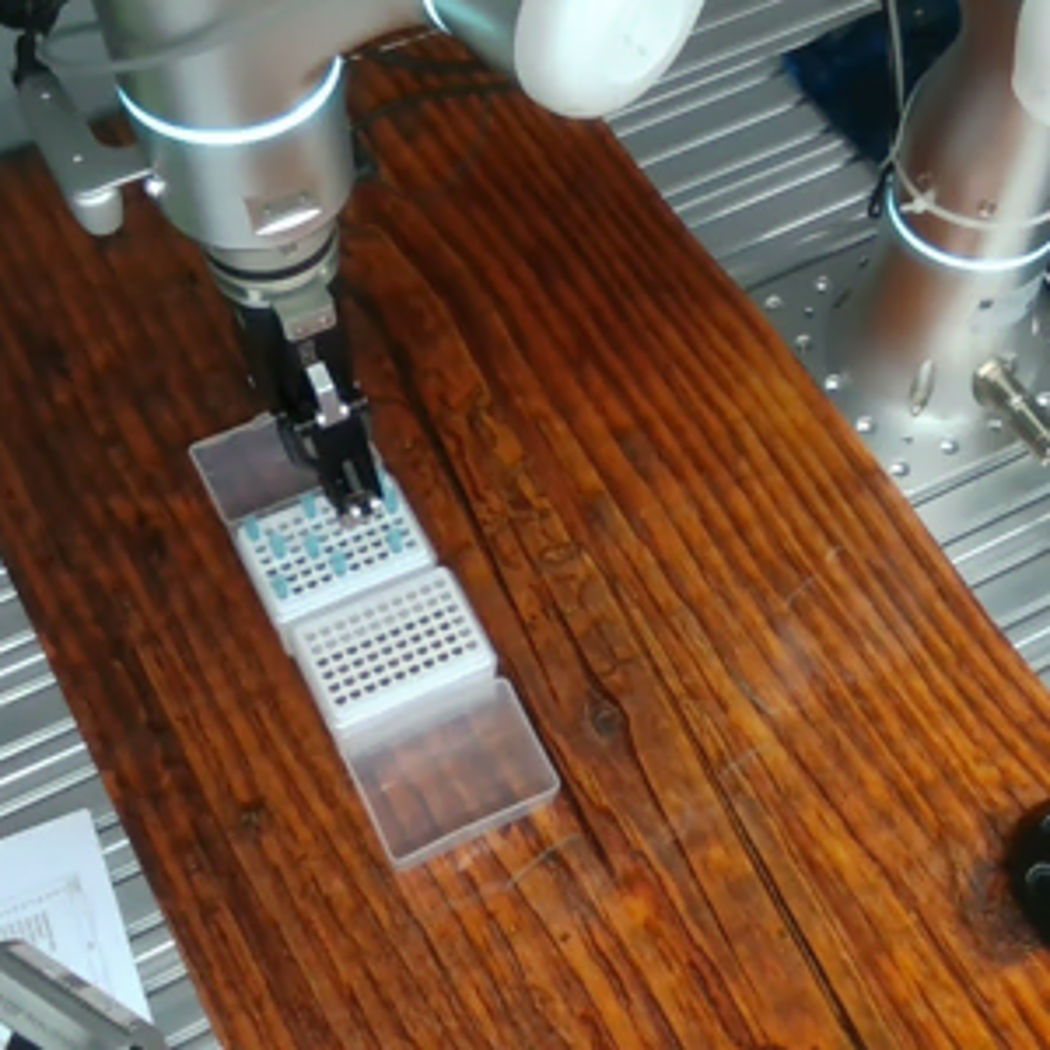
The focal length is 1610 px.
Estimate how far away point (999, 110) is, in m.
0.99
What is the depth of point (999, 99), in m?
0.99
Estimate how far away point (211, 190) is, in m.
0.74
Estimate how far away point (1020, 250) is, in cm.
109.9
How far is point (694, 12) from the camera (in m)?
0.69
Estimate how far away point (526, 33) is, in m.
0.65
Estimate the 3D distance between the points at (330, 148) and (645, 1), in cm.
17.6
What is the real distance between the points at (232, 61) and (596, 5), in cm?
15.6
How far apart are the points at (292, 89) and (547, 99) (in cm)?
11.6
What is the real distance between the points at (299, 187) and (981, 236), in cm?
52.2
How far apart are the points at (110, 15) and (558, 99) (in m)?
0.19
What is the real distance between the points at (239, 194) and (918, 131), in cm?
51.0
